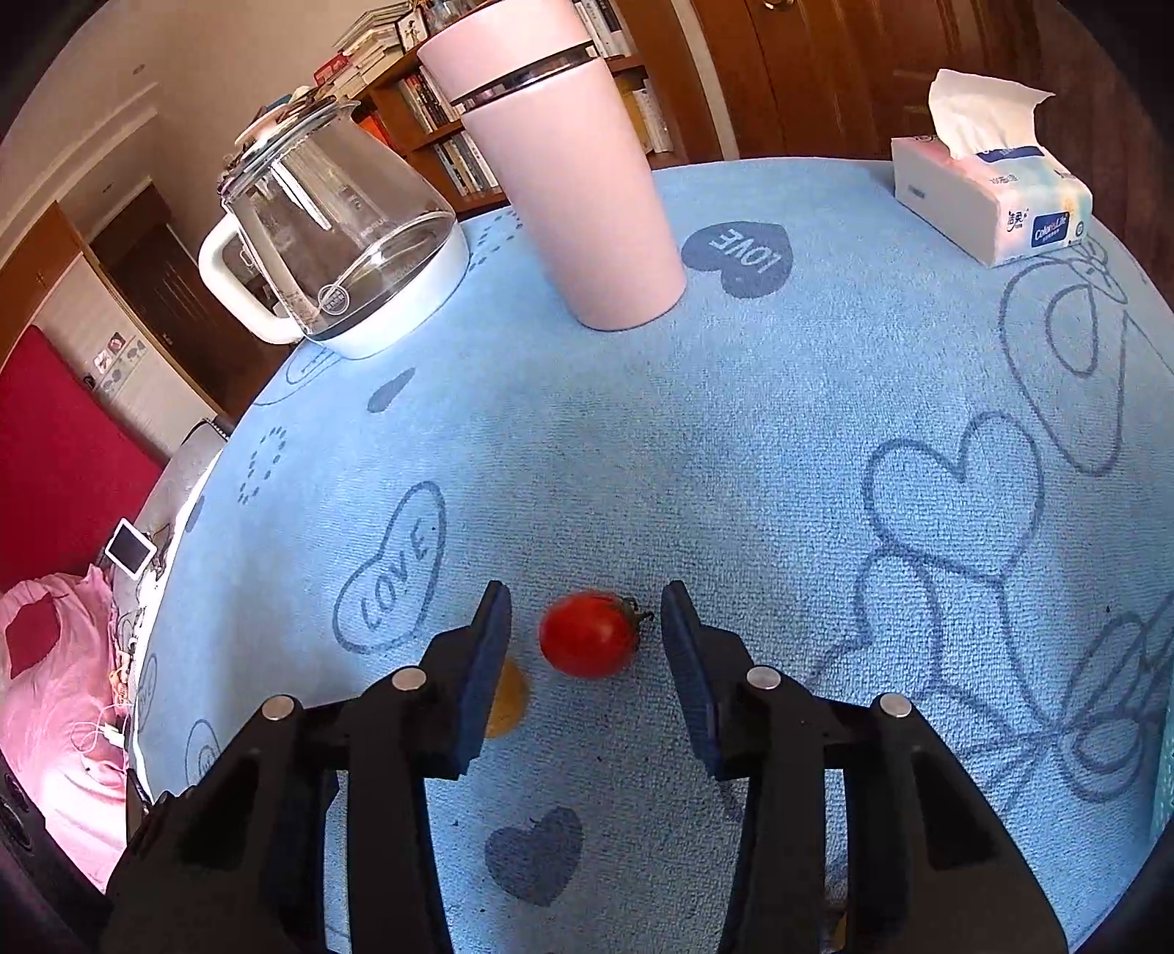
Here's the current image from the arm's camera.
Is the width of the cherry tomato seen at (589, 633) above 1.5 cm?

yep

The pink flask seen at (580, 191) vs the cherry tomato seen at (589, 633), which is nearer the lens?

the cherry tomato

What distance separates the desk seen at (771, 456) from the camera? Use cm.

14.2 cm

